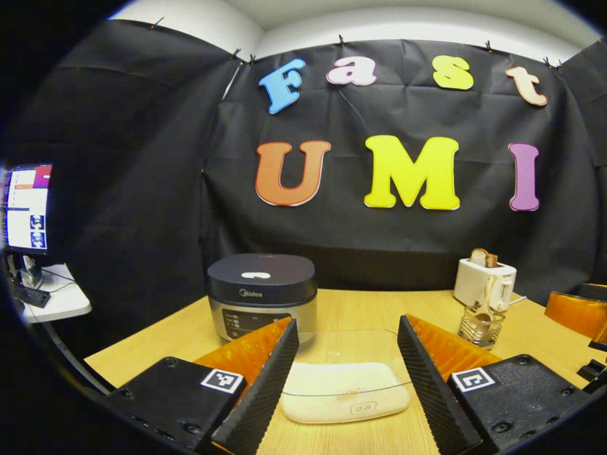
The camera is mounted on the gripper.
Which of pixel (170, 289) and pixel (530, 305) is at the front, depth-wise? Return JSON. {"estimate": "pixel (530, 305)"}
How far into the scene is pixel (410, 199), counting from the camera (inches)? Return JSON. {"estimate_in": 28.2}
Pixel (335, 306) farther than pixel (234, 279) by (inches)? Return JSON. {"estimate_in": 11.9}
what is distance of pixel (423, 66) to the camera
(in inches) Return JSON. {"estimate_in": 25.0}
